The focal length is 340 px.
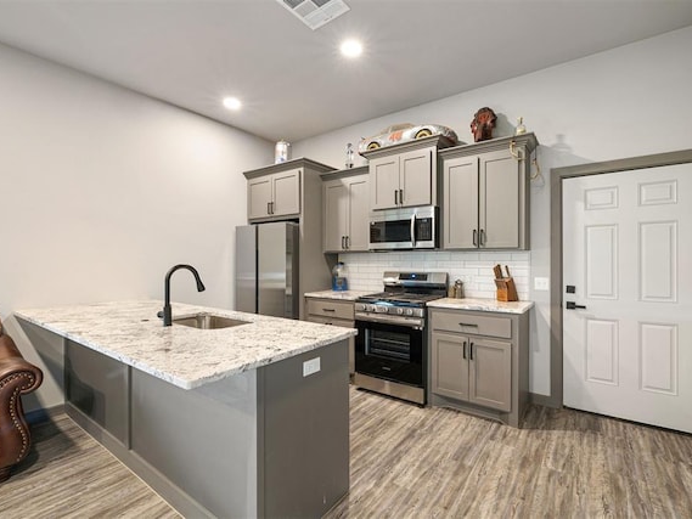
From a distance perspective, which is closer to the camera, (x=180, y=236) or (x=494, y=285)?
(x=494, y=285)

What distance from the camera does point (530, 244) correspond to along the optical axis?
9.92 feet

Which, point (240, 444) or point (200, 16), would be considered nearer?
point (240, 444)

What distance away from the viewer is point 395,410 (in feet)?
9.78

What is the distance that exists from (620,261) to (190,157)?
4318 mm

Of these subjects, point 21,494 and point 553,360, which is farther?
point 553,360

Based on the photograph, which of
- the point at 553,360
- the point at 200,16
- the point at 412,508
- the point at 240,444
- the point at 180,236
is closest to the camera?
the point at 240,444

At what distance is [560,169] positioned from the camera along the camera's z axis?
287 cm

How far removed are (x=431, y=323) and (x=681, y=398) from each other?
6.15 feet

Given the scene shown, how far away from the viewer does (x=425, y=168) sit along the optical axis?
3.27m

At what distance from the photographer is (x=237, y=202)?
4456mm

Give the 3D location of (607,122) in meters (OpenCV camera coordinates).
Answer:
(2.13, -1.12, 2.69)

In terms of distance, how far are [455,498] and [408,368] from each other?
4.19ft

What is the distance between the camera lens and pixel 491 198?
2.96 m

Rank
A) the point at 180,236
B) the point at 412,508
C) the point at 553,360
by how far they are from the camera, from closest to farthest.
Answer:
the point at 412,508
the point at 553,360
the point at 180,236

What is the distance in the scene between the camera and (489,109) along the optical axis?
10.2 feet

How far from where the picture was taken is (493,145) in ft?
9.61

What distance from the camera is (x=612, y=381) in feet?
8.81

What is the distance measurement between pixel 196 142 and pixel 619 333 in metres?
4.55

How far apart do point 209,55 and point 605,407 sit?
14.3 ft

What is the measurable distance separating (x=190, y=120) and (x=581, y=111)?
3922 millimetres

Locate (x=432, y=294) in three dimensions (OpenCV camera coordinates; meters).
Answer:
(0.90, 0.37, 3.51)

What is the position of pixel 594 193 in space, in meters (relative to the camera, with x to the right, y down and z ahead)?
(2.06, -0.54, 2.74)
